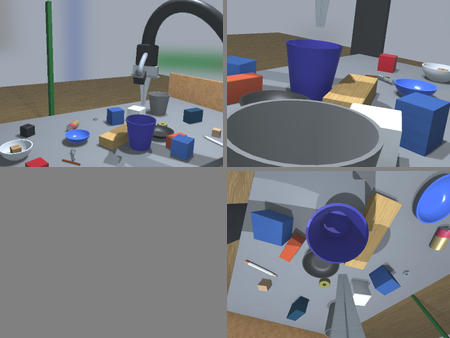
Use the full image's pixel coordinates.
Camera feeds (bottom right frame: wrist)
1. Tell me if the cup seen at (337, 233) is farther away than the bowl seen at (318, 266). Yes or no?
No
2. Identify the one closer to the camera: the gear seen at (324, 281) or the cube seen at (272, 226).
The cube, by the look of it.
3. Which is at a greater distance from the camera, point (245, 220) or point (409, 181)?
It would be point (245, 220).
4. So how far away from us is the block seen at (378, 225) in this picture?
The block seen at (378, 225) sits about 18.0 centimetres away.
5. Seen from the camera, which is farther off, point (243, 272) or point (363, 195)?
My answer is point (243, 272).
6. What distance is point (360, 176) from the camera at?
The camera is 16.2 centimetres from point (360, 176).
